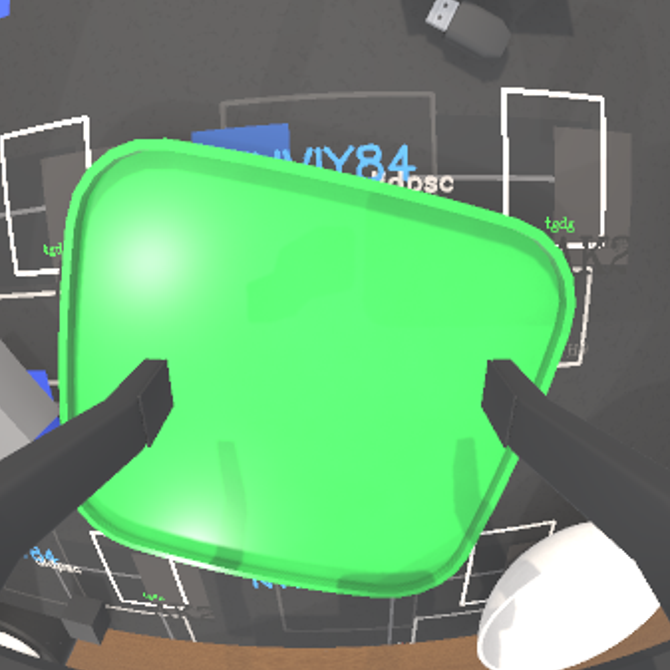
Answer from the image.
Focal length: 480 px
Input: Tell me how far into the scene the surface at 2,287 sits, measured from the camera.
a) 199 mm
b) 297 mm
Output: a)
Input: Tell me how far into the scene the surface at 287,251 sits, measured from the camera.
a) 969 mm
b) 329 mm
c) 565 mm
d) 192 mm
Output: d)
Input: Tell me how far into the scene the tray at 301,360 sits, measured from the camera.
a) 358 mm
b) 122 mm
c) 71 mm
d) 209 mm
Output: d)
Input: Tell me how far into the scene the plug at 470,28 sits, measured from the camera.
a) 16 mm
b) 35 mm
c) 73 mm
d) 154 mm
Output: d)
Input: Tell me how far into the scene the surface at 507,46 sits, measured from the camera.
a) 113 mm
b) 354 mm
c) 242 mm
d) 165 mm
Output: d)
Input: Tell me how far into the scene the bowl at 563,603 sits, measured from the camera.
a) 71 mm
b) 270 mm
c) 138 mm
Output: b)
